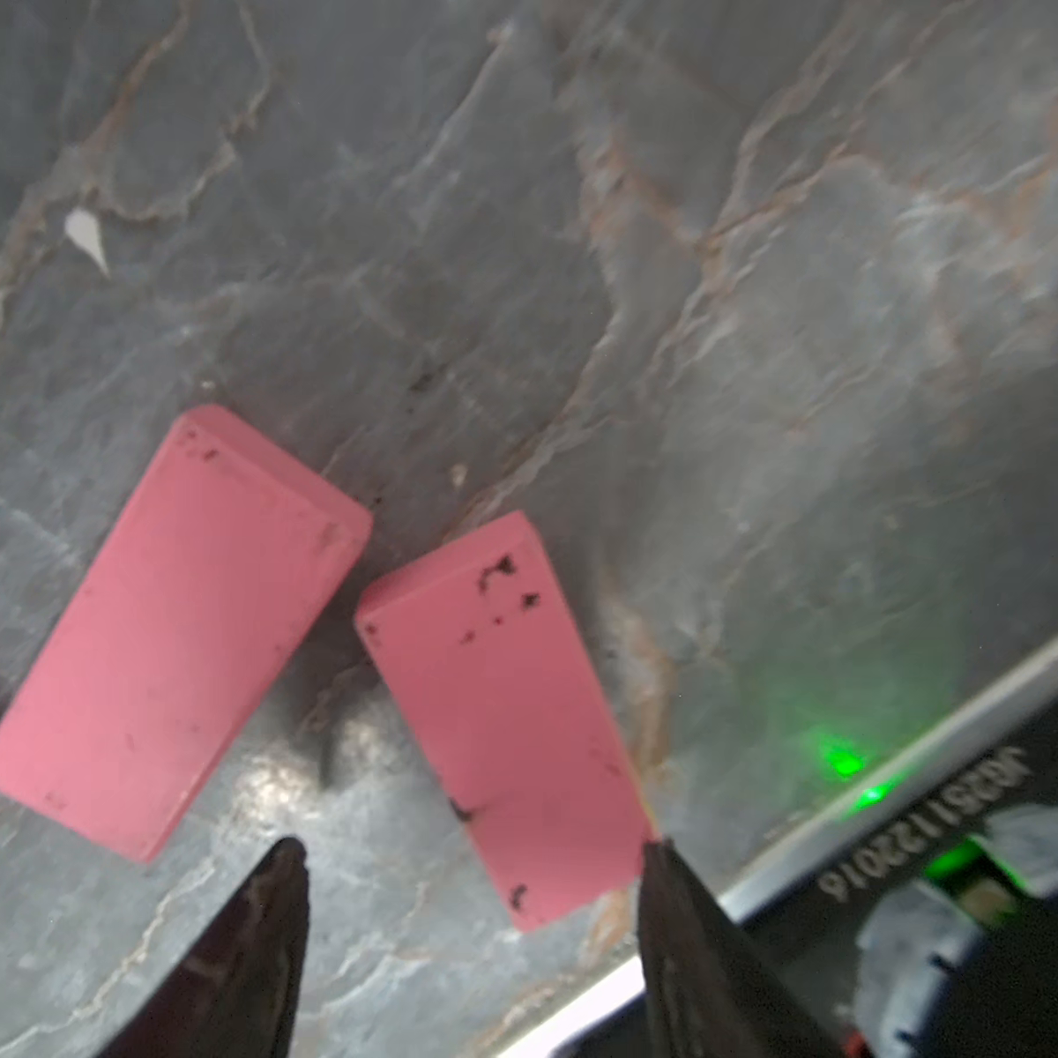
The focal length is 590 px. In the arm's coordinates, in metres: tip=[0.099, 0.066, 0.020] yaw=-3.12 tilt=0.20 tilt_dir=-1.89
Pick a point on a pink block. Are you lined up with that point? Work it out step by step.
Pink block: at (234, 545)
Spot straight below the gripper: (486, 868)
Error right in the image ≈ -0.034 m
Error up in the image ≈ 0.052 m
Image right, in the arm's axes = (cos(yaw), sin(yaw)) = (cos(-3.12), sin(-3.12)) = (-1.000, -0.022)
Image up, in the arm's axes = (-sin(yaw), cos(yaw)) = (0.022, -1.000)
Move = error right * image right + error up * image up = -0.034 * (-1.000, -0.022) + 0.052 * (0.022, -1.000) = (0.035, -0.051) m
New position = tip + move = (0.099, 0.066) + (0.035, -0.051) = (0.134, 0.015) m
Distance to move = sqrt(0.035^2 + (-0.051)^2) = 0.062 m
Lined up (within 0.02 m)? 0.062 >= 0.02, so no
